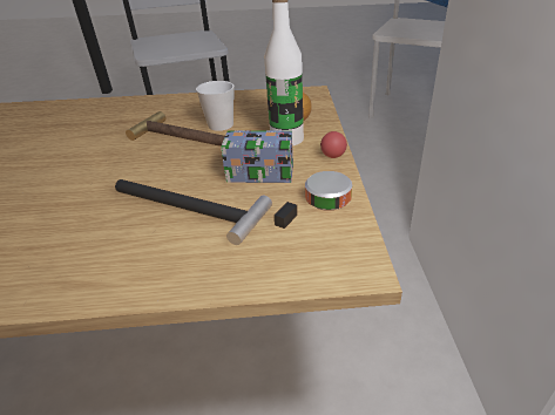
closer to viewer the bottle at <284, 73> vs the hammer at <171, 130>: The bottle.
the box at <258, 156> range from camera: 0.804 m.
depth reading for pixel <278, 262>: 0.653 m.
